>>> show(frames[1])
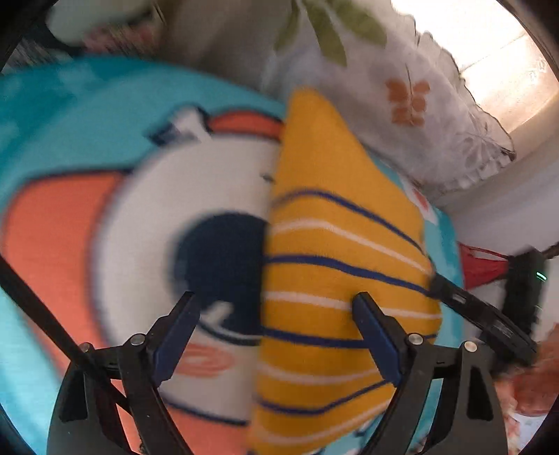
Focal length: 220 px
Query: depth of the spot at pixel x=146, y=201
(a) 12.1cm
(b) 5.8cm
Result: a
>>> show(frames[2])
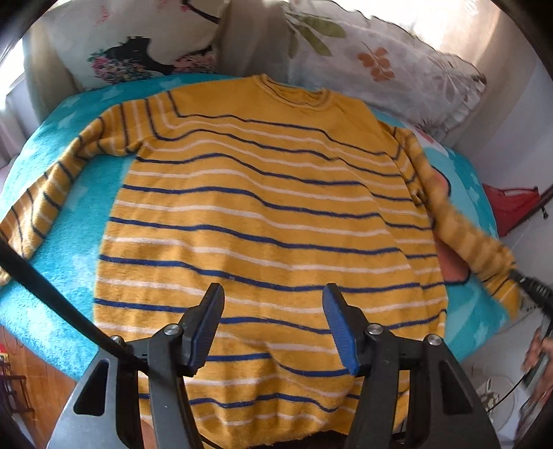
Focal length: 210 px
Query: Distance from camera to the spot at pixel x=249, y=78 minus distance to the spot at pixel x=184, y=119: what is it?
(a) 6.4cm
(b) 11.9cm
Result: a
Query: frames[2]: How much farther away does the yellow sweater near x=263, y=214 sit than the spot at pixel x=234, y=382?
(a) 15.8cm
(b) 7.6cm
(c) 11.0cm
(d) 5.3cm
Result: b
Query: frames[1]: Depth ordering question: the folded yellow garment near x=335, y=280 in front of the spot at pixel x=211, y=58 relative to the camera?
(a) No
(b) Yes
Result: b
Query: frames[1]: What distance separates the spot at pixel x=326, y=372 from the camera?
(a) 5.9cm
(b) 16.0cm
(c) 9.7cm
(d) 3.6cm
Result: c
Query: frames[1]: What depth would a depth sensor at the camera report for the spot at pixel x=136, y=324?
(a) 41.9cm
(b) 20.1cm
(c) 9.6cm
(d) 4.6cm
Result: c
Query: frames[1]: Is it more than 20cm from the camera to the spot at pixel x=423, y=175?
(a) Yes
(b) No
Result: a
